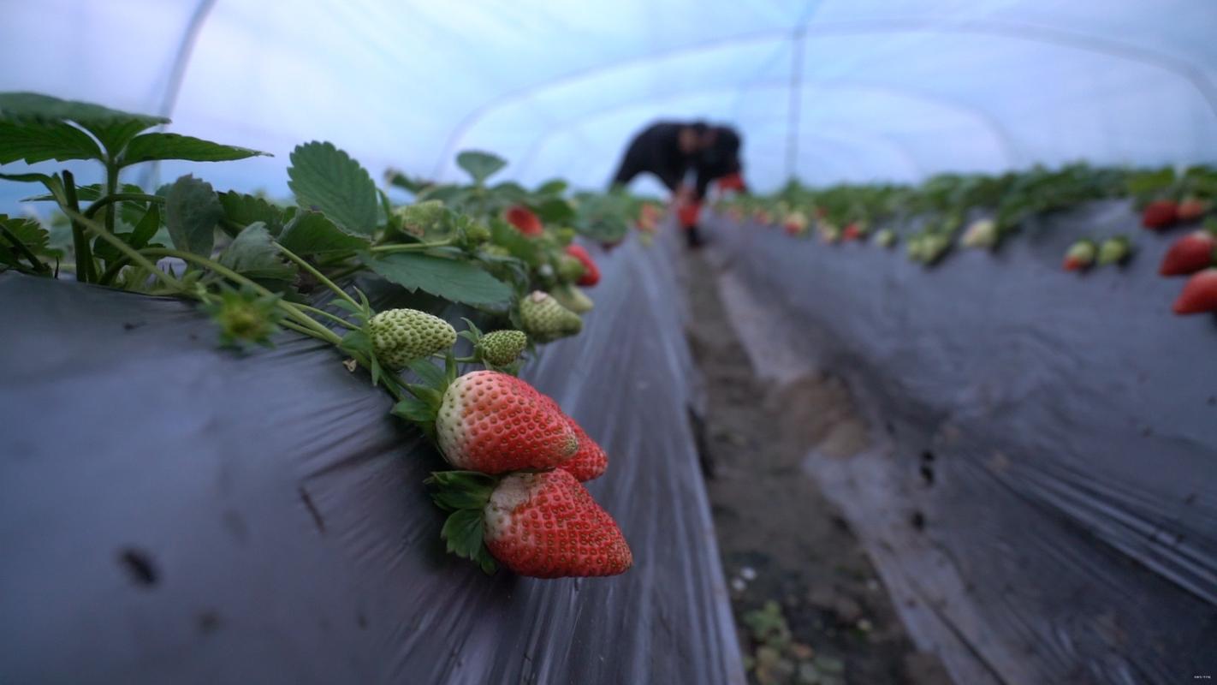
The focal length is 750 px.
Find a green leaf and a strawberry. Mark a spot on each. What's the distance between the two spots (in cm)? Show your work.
Green leaf: pixel (440, 277), depth ≈ 26.4 cm
Strawberry: pixel (530, 523), depth ≈ 20.3 cm
Difference across the image ≈ 8.1 cm
Depth difference = 26.4 - 20.3 = 6.1 cm
Distance = √(difference across the image² + depth difference²) = √(8.1² + 6.1²) = 10.1 cm
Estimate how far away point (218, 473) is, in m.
0.16
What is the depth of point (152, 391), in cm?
16.7
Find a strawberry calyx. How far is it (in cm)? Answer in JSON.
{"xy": [465, 512], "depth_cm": 20.9}
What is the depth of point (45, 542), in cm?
14.0
